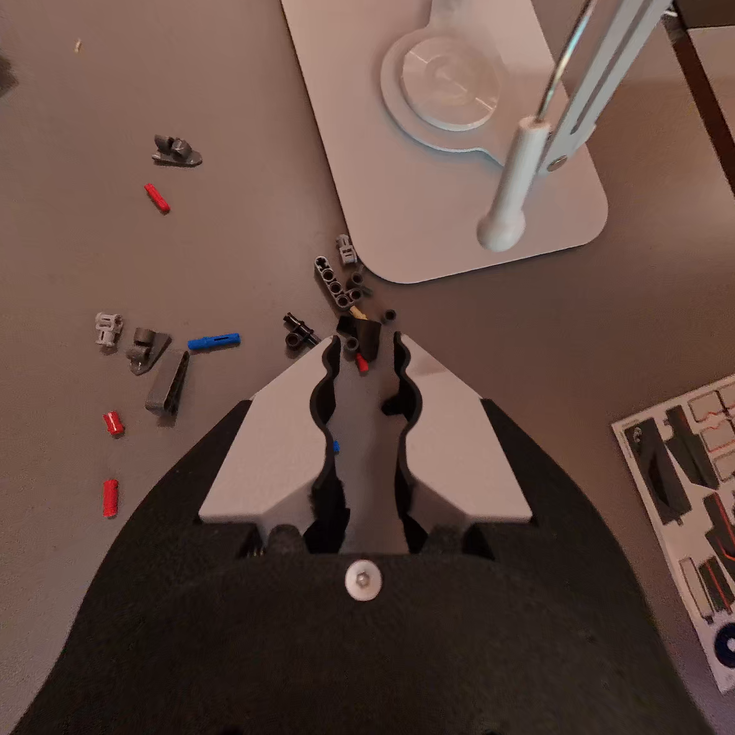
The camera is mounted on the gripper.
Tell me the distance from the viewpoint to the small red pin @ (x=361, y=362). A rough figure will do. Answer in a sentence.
It's about 163 millimeters away.
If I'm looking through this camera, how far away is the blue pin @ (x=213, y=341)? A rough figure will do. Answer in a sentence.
I'd estimate 154 millimeters.
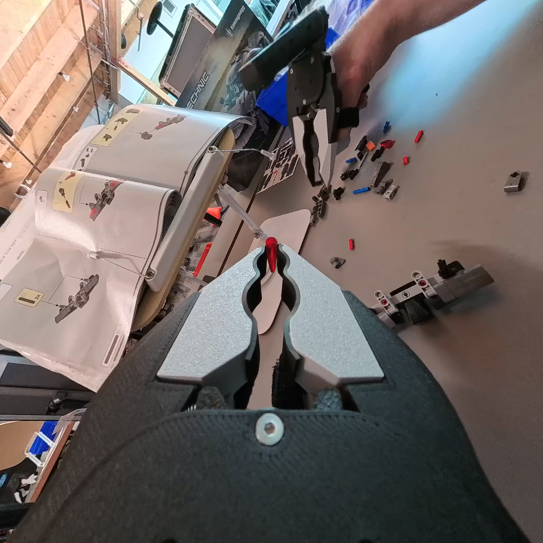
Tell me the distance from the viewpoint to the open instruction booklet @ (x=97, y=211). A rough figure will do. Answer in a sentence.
It's about 287 millimeters away.
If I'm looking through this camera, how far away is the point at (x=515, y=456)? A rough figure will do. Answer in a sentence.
I'd estimate 130 millimeters.
